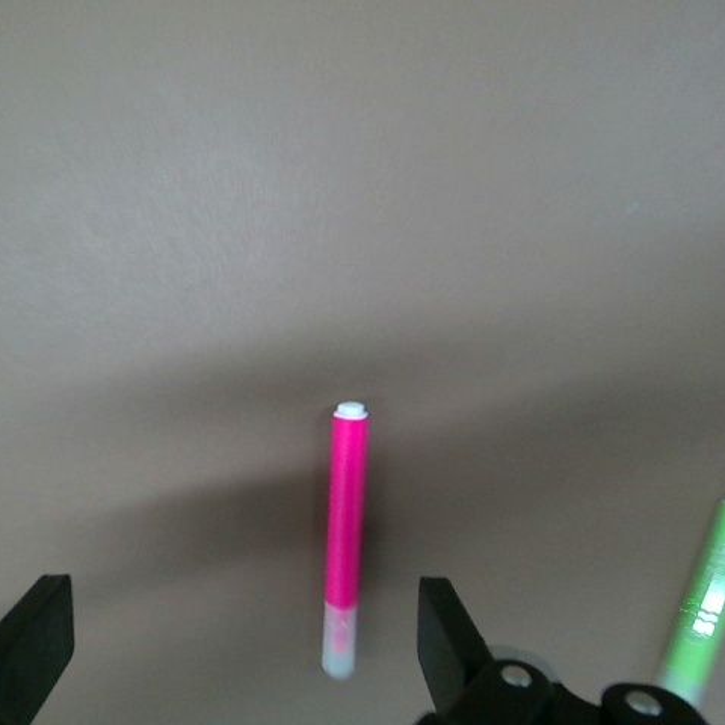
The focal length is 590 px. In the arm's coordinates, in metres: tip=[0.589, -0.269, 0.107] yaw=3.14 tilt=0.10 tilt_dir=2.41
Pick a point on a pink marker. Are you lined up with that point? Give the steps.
Pink marker: at (348, 446)
Where the gripper would land: (245, 466)
Offset right in the image ≈ 0.047 m
Offset up in the image ≈ 0.011 m
Image right, in the arm's axes = (cos(yaw), sin(yaw)) = (cos(3.14), sin(3.14)) = (-1.000, 0.002)
Image up, in the arm's axes = (-sin(yaw), cos(yaw)) = (-0.002, -1.000)
Move = offset right * image right + offset up * image up = 0.047 * (-1.000, 0.002) + 0.011 * (-0.002, -1.000) = (-0.047, -0.011) m
Target = tip + move = (0.589, -0.269) + (-0.047, -0.011) = (0.542, -0.280) m
Length of the move = sqrt((-0.047)^2 + (-0.011)^2) = 0.048 m
Lined up (within 0.02 m)? 0.048 >= 0.02, so no
